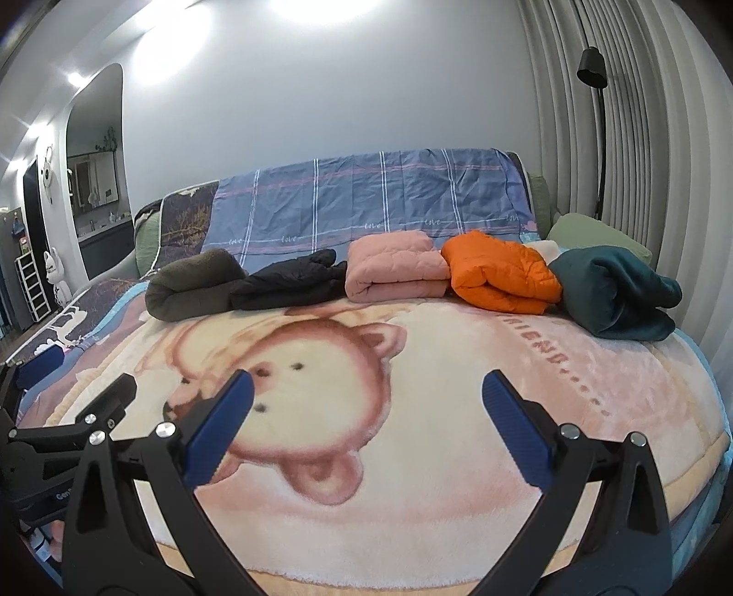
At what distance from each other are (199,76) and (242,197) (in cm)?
98.1

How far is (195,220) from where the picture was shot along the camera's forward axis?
126.2 cm

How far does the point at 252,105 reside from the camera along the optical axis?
122.1 centimetres

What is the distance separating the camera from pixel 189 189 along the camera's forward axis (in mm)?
1280

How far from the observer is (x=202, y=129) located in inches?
49.66

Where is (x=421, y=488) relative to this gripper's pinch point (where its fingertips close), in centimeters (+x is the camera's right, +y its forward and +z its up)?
(4.8, 8.2, -14.2)

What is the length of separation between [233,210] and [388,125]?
0.877 metres

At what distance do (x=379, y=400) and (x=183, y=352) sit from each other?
379 millimetres

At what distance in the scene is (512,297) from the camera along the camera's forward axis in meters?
0.474

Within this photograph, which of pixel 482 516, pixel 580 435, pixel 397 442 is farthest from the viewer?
pixel 397 442

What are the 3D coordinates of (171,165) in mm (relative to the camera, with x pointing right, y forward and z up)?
(-1231, 1335, 803)

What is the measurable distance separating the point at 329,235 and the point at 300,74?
3.144 ft

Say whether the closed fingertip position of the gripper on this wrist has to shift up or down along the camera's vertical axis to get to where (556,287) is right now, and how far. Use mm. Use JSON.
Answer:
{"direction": "up", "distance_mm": 46}

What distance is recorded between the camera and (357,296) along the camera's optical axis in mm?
568

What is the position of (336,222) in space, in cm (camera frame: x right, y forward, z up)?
(-13.0, 117.4, 29.8)

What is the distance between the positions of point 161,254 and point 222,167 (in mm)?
598

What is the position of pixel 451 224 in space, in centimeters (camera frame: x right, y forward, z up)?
(35.2, 112.6, 28.6)

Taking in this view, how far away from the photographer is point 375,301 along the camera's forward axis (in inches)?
22.30

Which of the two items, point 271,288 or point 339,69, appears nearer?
point 271,288

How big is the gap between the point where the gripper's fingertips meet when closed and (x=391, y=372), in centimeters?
24.7

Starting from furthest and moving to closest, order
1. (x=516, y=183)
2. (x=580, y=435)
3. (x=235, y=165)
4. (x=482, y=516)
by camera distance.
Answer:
(x=235, y=165)
(x=516, y=183)
(x=482, y=516)
(x=580, y=435)

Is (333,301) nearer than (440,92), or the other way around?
(333,301)

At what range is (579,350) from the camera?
0.314 m

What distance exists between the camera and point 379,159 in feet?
3.948

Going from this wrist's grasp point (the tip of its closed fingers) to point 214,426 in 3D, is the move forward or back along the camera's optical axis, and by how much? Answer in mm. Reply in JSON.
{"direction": "back", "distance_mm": 54}

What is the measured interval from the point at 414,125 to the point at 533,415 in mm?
1487

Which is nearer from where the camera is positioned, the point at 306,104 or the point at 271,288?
the point at 271,288
